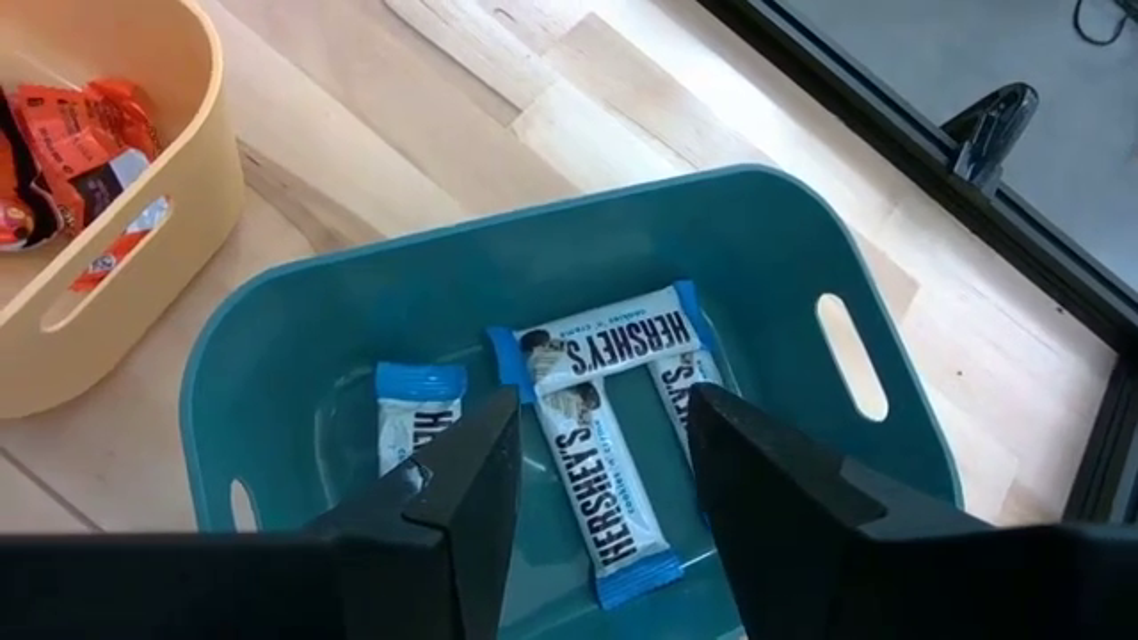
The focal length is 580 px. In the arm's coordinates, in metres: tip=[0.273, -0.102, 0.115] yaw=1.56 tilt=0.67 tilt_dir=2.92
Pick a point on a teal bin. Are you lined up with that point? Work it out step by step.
Teal bin: at (836, 267)
Going straight down, the gripper lands at: (539, 453)
Error right in the image ≈ 0.095 m
Error up in the image ≈ 0.060 m
Image right, in the arm's axes = (cos(yaw), sin(yaw)) = (cos(1.56), sin(1.56)) = (0.011, 1.000)
Image up, in the arm's axes = (-sin(yaw), cos(yaw)) = (-1.000, 0.011)
Move = error right × image right + error up × image up = 0.095 × (0.011, 1.000) + 0.060 × (-1.000, 0.011) = (-0.059, 0.096) m
New position = tip + move = (0.273, -0.102) + (-0.059, 0.096) = (0.214, -0.006) m
Distance to move = √((-0.059)² + 0.096²) = 0.113 m
Lined up (within 0.02 m)? 0.113 ≥ 0.02, so no
